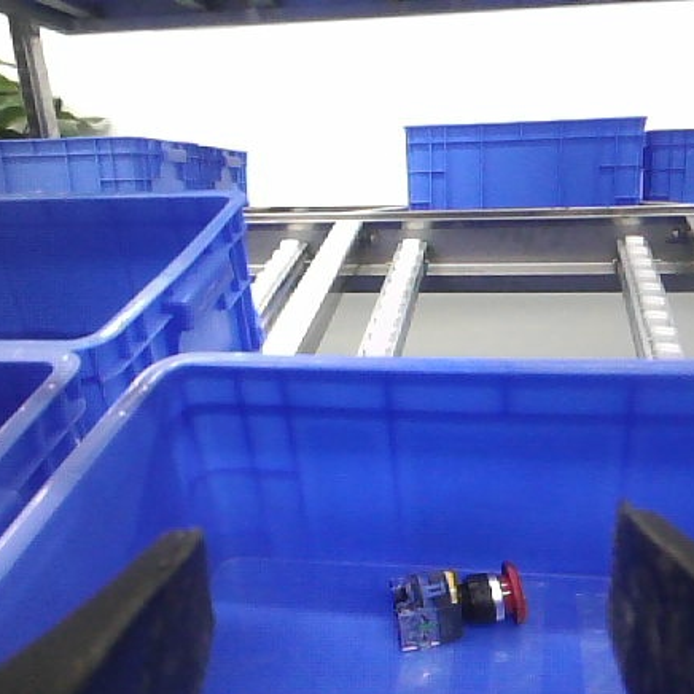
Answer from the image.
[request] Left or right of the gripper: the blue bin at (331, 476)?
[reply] left
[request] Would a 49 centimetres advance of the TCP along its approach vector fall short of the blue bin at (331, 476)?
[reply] No
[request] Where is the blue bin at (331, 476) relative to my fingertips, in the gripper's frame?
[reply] Left 4.5 centimetres; down 17.4 centimetres; forward 34.9 centimetres
